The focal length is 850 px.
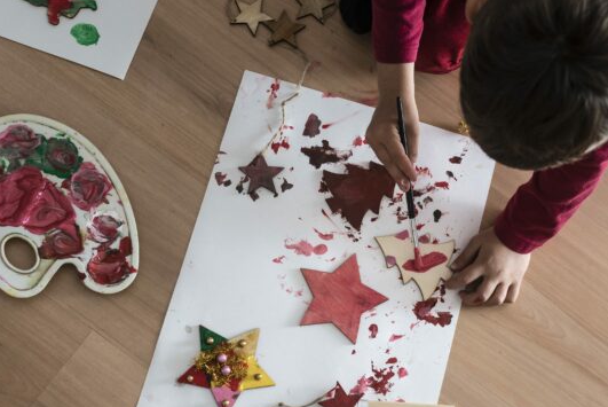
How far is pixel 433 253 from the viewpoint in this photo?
91 centimetres

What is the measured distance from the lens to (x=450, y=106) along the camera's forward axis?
961 millimetres

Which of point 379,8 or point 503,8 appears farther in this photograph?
point 379,8

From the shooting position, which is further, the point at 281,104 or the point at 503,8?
the point at 281,104

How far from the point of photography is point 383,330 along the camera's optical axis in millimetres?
894

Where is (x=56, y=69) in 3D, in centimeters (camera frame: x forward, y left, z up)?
(98, 27, 15)

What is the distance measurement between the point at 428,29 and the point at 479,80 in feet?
1.29

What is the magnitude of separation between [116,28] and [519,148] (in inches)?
22.5

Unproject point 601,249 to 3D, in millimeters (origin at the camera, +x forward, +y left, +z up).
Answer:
(918, -332, -50)

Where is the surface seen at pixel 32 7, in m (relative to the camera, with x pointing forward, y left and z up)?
(1.00, 0.30, 0.22)

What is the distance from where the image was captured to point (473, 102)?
575 mm

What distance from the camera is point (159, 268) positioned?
0.92 meters

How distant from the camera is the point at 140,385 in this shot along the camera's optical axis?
89cm

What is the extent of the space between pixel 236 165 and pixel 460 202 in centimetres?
25

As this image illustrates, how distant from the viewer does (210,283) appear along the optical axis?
2.99 feet

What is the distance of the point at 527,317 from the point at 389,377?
17cm

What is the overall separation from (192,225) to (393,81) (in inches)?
10.3

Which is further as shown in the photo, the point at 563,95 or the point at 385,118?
the point at 385,118

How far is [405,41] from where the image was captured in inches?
33.8

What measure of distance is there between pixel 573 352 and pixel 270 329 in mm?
328

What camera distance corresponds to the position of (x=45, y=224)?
3.04ft
